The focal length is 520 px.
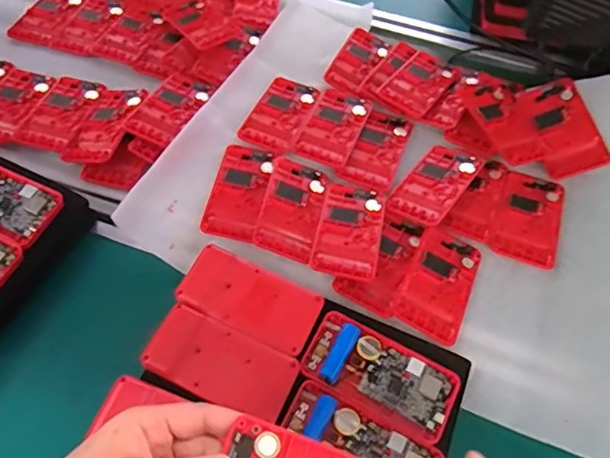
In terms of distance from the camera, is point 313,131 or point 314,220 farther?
point 313,131

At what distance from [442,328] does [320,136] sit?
248mm

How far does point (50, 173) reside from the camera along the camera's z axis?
0.516 meters

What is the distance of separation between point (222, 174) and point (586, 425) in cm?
39.3

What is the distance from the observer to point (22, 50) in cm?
63.7

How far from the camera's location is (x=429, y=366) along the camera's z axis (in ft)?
1.469

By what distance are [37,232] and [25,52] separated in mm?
311

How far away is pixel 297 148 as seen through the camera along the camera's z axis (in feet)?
1.908

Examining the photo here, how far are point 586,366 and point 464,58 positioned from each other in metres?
0.433

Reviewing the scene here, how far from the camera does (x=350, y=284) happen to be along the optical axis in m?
0.489

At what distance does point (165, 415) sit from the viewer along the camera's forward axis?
30.9 centimetres

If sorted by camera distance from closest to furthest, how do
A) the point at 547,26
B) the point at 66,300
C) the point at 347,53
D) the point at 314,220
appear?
the point at 66,300 < the point at 314,220 < the point at 547,26 < the point at 347,53

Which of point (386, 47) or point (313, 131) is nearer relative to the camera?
point (313, 131)

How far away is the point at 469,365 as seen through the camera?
46.1cm

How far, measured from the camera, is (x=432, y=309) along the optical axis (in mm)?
490

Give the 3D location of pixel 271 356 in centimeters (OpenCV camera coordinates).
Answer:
(-2.8, 10.5, 43.3)

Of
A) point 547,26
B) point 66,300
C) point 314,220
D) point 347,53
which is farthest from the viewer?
point 347,53

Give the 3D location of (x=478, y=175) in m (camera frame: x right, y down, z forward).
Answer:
(0.189, -0.058, 0.591)

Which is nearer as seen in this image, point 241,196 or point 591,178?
point 241,196

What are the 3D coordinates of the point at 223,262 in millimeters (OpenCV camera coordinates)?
(-73, 30, 465)

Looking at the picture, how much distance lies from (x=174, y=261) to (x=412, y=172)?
27.6 centimetres

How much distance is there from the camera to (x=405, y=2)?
1.291 metres

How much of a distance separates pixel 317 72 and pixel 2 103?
1.236 feet
